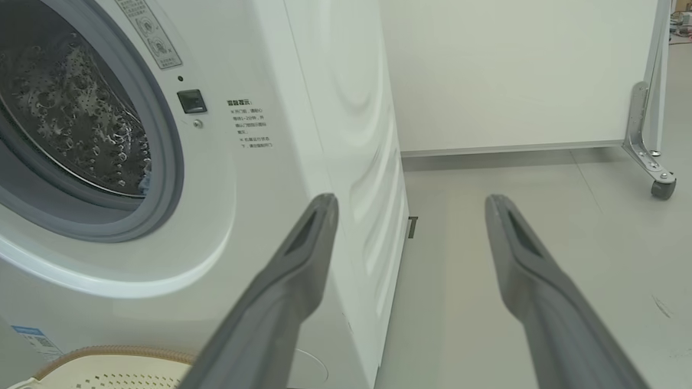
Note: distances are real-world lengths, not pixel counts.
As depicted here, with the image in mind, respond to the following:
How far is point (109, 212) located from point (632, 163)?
1.148 metres

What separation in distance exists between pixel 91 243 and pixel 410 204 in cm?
67.1

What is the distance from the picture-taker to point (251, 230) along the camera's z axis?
0.404 metres

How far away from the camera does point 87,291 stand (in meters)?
0.532

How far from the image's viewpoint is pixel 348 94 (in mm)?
489

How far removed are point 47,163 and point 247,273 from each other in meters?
0.350

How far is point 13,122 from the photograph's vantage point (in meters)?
0.545

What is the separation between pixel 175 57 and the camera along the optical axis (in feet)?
1.118

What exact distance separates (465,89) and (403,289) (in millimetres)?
515

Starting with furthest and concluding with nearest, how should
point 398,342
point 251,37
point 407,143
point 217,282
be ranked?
point 407,143, point 398,342, point 217,282, point 251,37

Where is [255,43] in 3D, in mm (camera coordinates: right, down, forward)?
(-69, -116, 300)

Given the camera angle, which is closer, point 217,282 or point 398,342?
point 217,282

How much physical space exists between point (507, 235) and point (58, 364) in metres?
0.668

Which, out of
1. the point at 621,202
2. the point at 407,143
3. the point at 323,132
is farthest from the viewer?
the point at 407,143

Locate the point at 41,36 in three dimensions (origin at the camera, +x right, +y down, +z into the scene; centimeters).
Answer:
(-48.3, -25.2, 64.5)

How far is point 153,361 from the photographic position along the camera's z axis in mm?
544

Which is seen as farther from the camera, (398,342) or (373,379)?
(398,342)

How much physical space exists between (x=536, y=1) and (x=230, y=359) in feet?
3.049

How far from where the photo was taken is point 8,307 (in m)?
0.617

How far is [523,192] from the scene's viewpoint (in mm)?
907

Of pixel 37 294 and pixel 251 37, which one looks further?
pixel 37 294

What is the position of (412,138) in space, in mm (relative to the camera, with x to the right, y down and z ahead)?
(177, -155, 1008)

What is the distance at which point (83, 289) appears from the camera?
533mm
